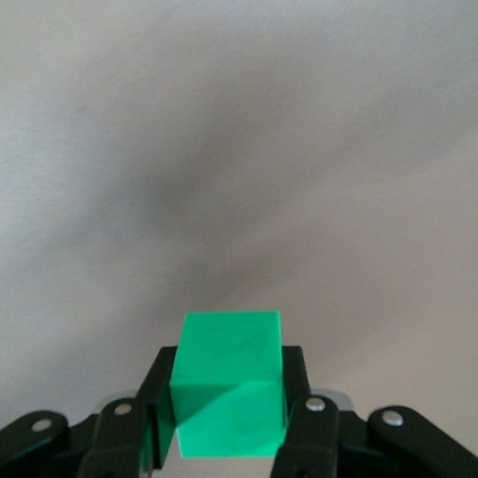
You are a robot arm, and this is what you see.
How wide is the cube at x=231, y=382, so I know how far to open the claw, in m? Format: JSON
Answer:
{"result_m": 0.034}
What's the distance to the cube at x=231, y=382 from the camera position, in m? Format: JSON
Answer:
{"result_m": 0.131}
